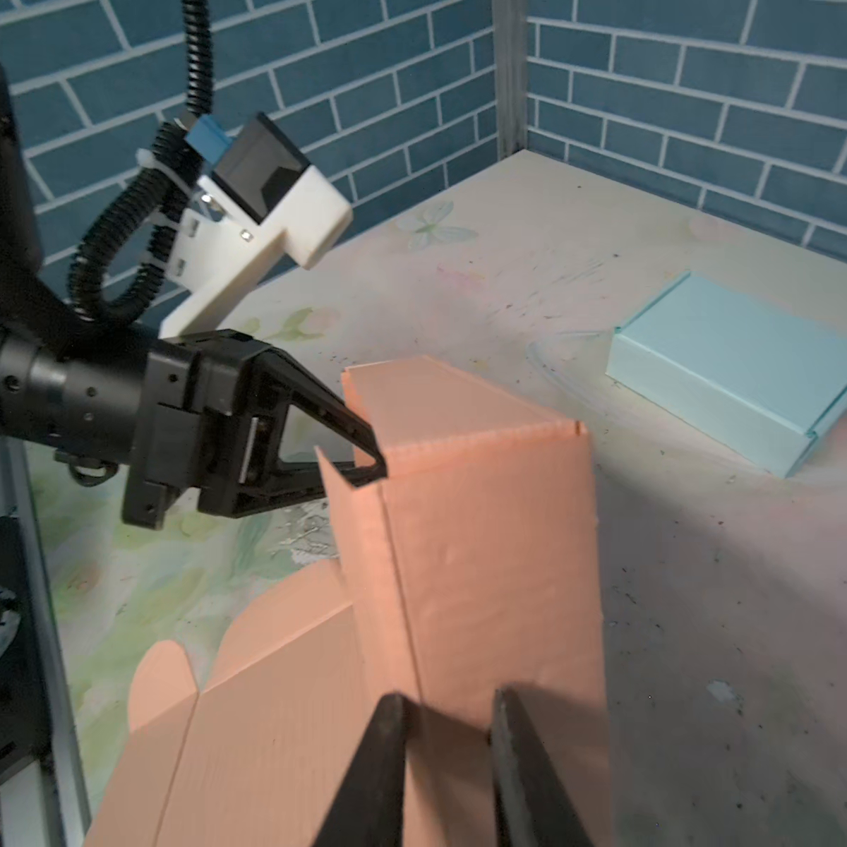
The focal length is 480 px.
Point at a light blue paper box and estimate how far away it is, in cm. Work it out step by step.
Location: (743, 368)
Endpoints: (700, 429), (774, 307)
Apparent span = √((774 − 700)² + (429 − 307)²) = 143 px
Physical span ≈ 11.1 cm
Depth = focal length × physical span ÷ apparent span = 480 × 11.1 ÷ 143 = 37.3 cm
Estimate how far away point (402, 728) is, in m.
0.084
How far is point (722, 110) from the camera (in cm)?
51.4
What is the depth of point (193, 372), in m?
0.169
